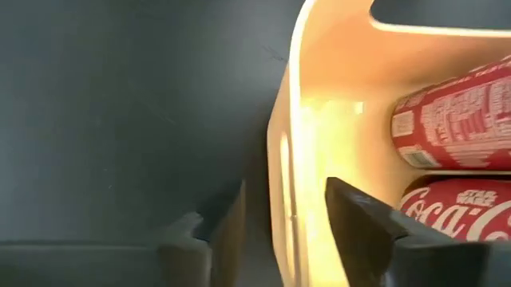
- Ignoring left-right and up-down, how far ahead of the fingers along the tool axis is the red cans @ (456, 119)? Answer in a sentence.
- The gripper's remaining advance to be level with the red cans @ (456, 119) is 5.1 cm.
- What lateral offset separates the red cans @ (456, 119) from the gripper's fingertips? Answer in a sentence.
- The sideways correction needed to align the end effector with the red cans @ (456, 119) is 10.4 cm right.
